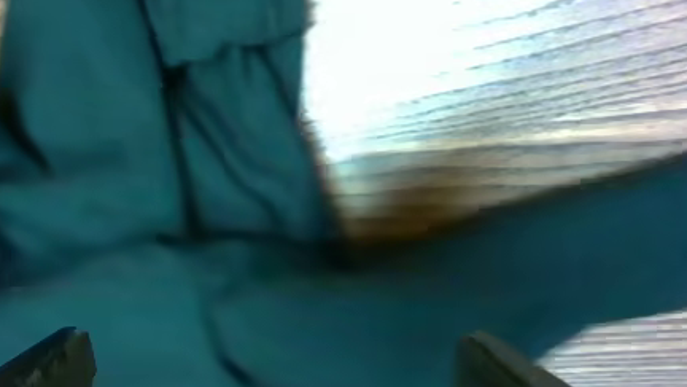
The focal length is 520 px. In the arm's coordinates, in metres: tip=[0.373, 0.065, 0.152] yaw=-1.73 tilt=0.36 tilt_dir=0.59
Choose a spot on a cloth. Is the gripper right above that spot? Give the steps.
Cloth: at (277, 335)
Where the gripper would land: (355, 185)
Gap right in the picture: about -0.035 m
Gap up in the picture: about -0.076 m
Picture right, in the arm's axes = (cos(yaw), sin(yaw)) = (cos(-1.73), sin(-1.73)) = (-0.159, -0.987)
Picture up, in the arm's axes = (-sin(yaw), cos(yaw)) = (0.987, -0.159)
Move = gap right * picture right + gap up * picture up = -0.035 * (-0.159, -0.987) + (-0.076) * (0.987, -0.159) = (-0.069, 0.047) m
Target = tip + move = (0.373, 0.065) + (-0.069, 0.047) = (0.304, 0.112) m
Distance to move = sqrt((-0.069)^2 + 0.047^2) = 0.083 m
Lined up (within 0.02 m)? 0.083 >= 0.02, so no
